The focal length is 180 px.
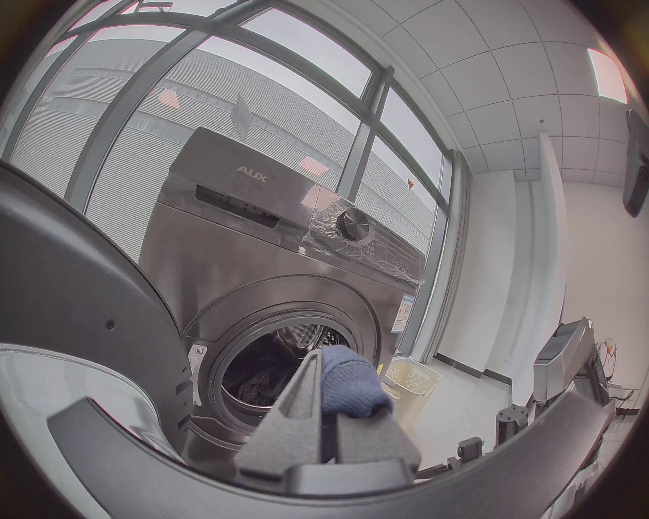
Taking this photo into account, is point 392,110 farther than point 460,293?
No

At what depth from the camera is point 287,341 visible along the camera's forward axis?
0.601 meters

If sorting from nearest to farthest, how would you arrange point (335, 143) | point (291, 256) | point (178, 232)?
point (178, 232) → point (291, 256) → point (335, 143)

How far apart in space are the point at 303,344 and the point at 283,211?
0.579 meters

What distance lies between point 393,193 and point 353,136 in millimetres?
619

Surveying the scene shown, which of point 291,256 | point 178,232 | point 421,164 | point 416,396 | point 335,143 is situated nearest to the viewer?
point 178,232

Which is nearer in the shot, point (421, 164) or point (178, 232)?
point (178, 232)

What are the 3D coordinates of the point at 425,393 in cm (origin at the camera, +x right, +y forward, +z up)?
(42.3, 54.8, -56.3)

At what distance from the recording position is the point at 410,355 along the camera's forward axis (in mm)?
1828

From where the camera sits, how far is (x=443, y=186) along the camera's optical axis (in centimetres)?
200.1

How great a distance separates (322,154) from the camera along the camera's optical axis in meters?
1.135

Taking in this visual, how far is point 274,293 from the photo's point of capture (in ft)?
0.873

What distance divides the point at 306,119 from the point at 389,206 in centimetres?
99.4

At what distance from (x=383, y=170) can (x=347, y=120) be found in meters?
0.525

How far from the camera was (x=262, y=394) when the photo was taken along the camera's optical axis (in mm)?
388

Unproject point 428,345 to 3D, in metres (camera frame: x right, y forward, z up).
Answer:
(1.268, 1.779, -1.061)

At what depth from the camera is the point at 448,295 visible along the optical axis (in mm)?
1837

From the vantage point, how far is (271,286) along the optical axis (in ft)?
0.856

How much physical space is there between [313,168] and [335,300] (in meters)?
1.054

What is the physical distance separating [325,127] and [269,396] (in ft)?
5.021

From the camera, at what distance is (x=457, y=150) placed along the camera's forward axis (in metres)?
1.922

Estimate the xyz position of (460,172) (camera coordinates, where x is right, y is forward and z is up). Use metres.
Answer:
(1.886, 1.871, 1.176)

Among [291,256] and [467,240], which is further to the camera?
[467,240]
